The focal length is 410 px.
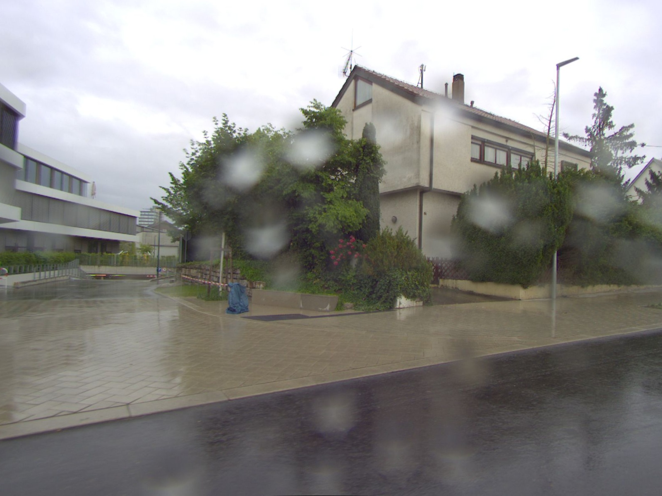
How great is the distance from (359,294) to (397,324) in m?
1.37

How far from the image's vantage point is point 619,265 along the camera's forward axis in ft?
56.3

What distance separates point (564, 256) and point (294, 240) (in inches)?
390

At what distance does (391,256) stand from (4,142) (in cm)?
3434

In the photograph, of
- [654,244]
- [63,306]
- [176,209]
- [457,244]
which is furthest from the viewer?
[176,209]

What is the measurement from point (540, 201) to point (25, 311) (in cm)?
1493

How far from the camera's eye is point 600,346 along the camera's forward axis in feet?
51.1

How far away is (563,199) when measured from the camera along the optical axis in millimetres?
13508

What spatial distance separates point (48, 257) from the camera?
40562 mm

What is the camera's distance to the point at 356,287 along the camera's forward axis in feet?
38.4

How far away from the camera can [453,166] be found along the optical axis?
54.3 ft

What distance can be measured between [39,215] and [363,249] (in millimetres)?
51442

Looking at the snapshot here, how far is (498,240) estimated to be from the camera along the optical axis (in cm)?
1379

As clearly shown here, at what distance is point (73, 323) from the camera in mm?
8161

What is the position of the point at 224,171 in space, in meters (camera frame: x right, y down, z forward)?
(-3.43, -2.37, 13.09)

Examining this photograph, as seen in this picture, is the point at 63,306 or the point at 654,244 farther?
the point at 654,244

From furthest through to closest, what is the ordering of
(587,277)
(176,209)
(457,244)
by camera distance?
(176,209) → (587,277) → (457,244)

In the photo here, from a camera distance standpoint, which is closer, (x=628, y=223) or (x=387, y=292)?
(x=387, y=292)

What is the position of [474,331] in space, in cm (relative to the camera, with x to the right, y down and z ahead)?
(499, 281, 1423)

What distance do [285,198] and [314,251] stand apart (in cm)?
285

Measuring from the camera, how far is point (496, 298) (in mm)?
14022

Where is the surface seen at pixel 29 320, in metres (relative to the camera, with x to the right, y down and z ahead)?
(-6.31, 1.45, 8.44)

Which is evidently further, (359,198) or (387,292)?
(359,198)
